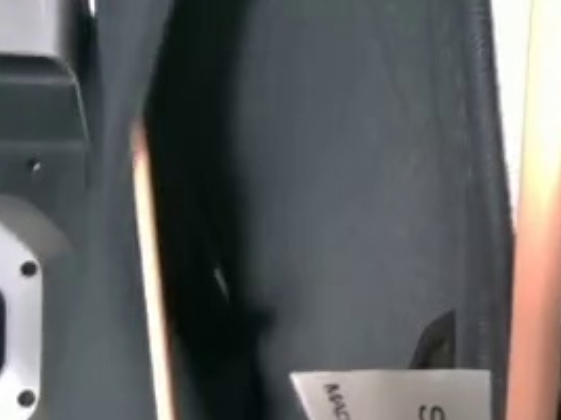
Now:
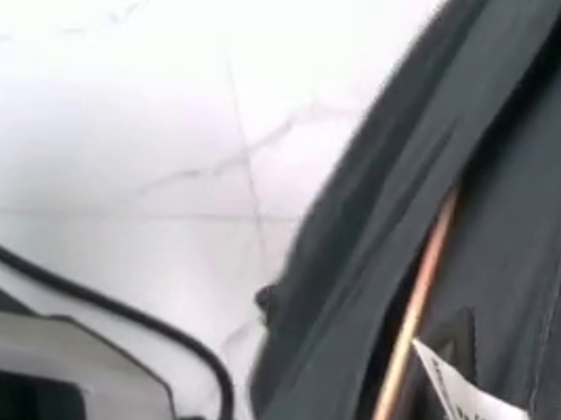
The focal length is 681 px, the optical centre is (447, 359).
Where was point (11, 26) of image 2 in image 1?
out of view
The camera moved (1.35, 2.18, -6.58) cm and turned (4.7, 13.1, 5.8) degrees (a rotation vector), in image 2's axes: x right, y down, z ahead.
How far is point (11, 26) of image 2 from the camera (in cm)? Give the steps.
In image 1: out of view, so can't triangulate
Estimated depth ≈ 113.4 cm
